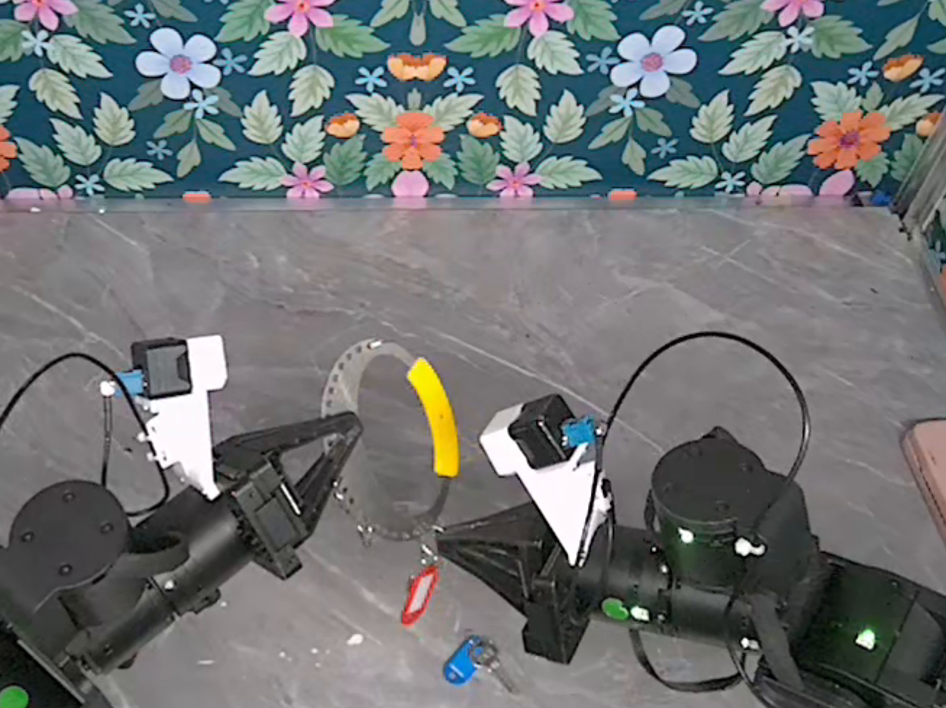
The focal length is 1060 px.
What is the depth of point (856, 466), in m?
1.018
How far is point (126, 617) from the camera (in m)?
0.567
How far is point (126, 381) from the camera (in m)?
0.585
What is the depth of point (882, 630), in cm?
52.3
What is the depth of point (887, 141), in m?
1.207
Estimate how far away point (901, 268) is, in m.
1.186
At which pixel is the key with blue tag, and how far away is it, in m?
(461, 662), 0.895 m
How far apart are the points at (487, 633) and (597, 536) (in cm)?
33.1
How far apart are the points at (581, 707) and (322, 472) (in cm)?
39.1
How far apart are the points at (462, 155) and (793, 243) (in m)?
0.387
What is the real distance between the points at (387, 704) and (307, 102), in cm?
62.6
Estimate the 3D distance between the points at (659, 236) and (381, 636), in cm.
57.1
